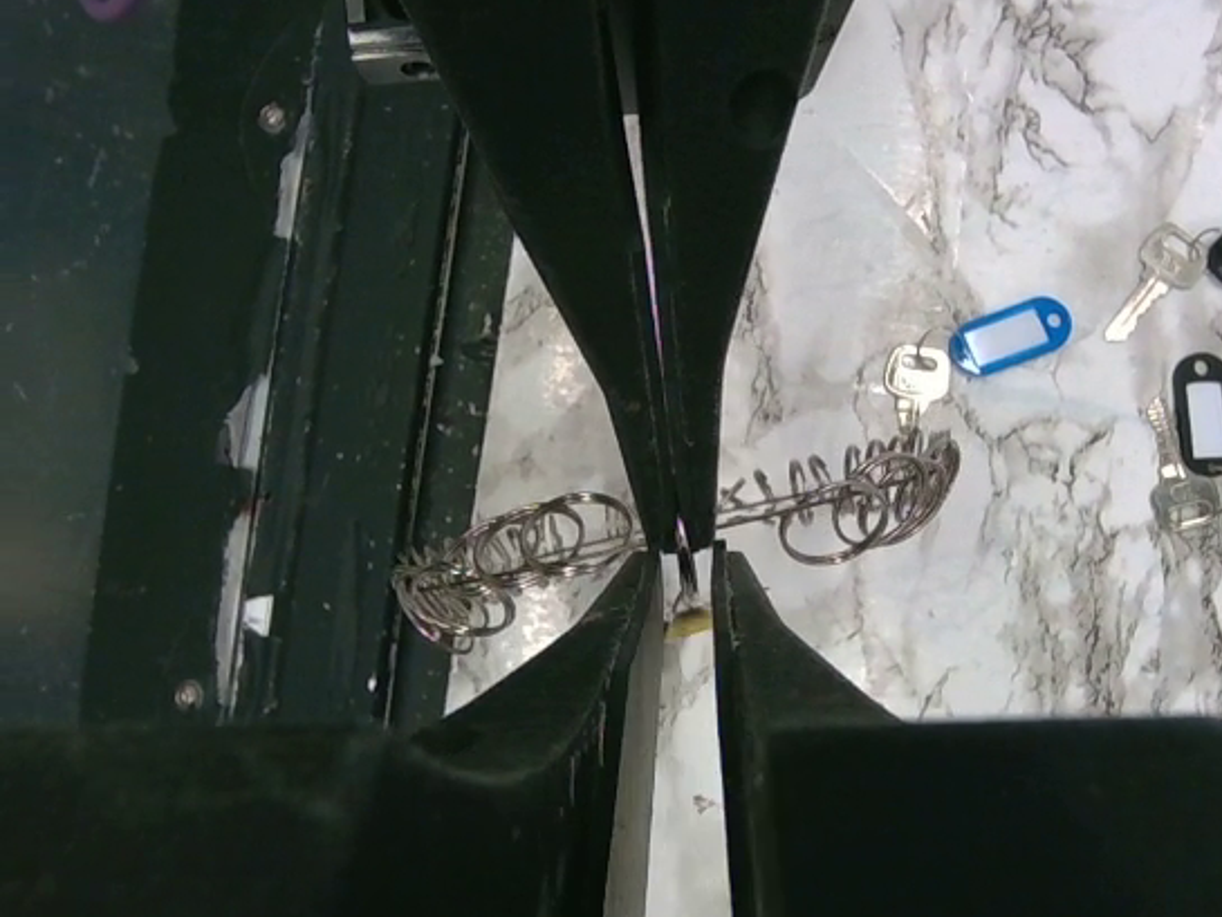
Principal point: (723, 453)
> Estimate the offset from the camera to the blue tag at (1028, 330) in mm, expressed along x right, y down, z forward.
(120, -48, 345)
